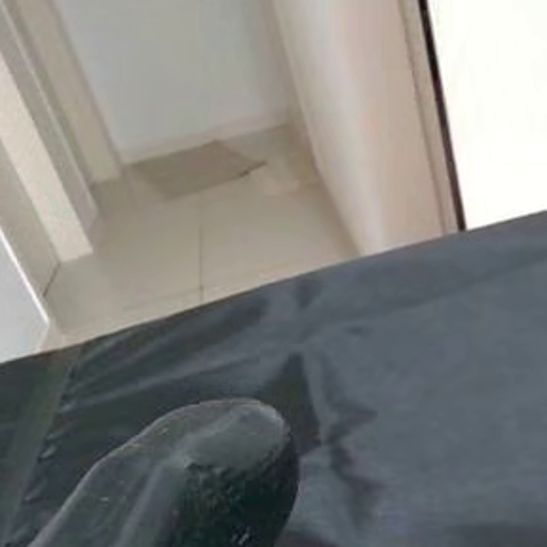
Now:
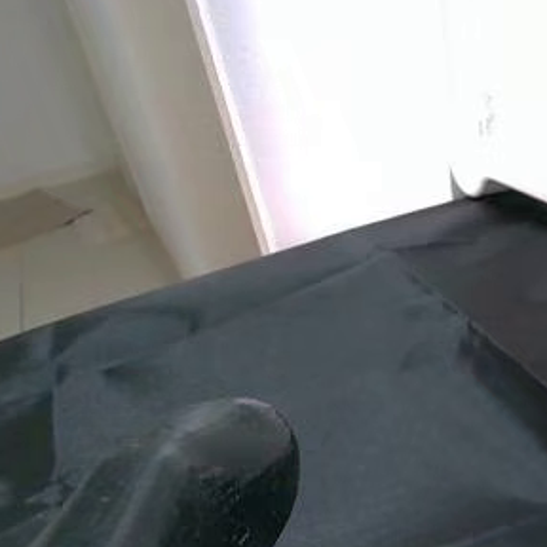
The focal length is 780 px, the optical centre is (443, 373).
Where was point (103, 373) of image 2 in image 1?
[351, 332]
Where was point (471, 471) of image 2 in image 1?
out of view
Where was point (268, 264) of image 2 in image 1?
[514, 228]
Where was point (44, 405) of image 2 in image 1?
[295, 361]
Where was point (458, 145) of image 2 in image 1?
out of view
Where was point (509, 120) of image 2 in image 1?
out of view
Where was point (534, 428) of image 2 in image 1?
out of view
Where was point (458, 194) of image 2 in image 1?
out of view
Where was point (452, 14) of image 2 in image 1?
out of view
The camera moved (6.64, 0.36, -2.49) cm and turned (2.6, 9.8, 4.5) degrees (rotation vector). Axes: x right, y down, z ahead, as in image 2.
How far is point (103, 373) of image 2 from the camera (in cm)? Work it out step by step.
In image 1: (351, 332)
Lens distortion: small
With the camera's turn undone = (351, 332) rotated by (-2.6, -9.8, -4.5) degrees = (210, 380)
Shift in x = 210 - 103 = 107 px
Pixels from centre = 210 - 443 = -233 px
Depth = (focal length * move right - pixels from centre * move ahead) / shift = (780 * 6.64 - (-233) * (-2.49)) / 107 = (5179.2 - 580.17) / 107 = 4599.03 / 107 = 43.0 cm
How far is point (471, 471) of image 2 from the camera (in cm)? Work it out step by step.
In image 1: out of view, so can't triangulate
Estimated depth: about 28.8 cm
